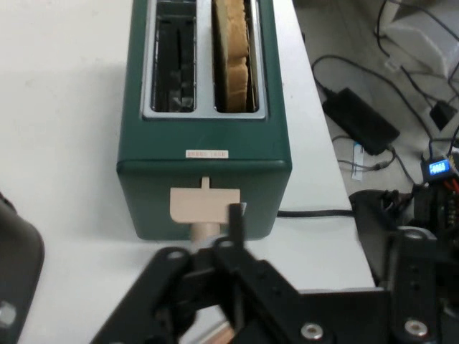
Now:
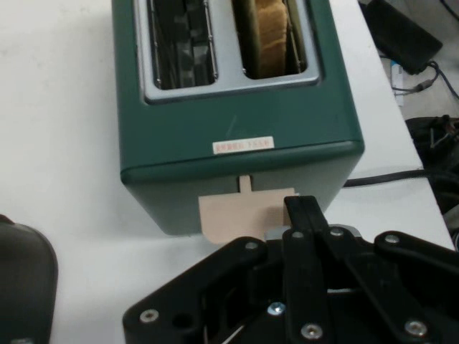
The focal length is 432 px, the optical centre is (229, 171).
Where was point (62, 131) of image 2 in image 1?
[65, 150]
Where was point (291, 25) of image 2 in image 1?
[252, 83]
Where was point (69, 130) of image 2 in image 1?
[71, 150]
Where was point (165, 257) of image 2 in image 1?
[136, 258]
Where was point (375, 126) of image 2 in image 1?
[318, 174]
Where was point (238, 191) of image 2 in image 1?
[200, 187]
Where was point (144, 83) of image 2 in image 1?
[143, 107]
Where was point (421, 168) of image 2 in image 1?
[350, 209]
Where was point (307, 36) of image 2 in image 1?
[261, 89]
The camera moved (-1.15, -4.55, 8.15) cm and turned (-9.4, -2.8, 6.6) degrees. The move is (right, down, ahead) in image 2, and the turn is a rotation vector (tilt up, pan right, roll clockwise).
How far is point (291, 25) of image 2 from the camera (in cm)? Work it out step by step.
In image 1: (252, 83)
Lens distortion: small
Without the rotation = (252, 83) rotated by (9.4, 2.8, -6.6) degrees = (260, 2)
Parallax in x = 260 - 291 = -31 px
Pixels from centre = 260 - 229 = 31 px
Depth = (focal length · move right - pixels from centre · move ahead) / parallax = (432 · (-1.15) - 31 · 8.15) / (-31) = (-496.8 - 252.65) / (-31) = -749.45 / (-31) = 24.2 cm
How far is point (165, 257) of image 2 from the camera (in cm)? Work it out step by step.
In image 1: (136, 258)
Lens distortion: small
Without the rotation = (136, 258) rotated by (9.4, 2.8, -6.6) degrees = (166, 194)
Parallax in y = 194 - 257 = -63 px
Pixels from centre = 194 - 171 = 23 px
Depth = (focal length · move down - pixels from centre · move ahead) / parallax = (432 · (-4.55) - 23 · 8.15) / (-63) = (-1965.6 - 187.45) / (-63) = -2153.05 / (-63) = 34.2 cm
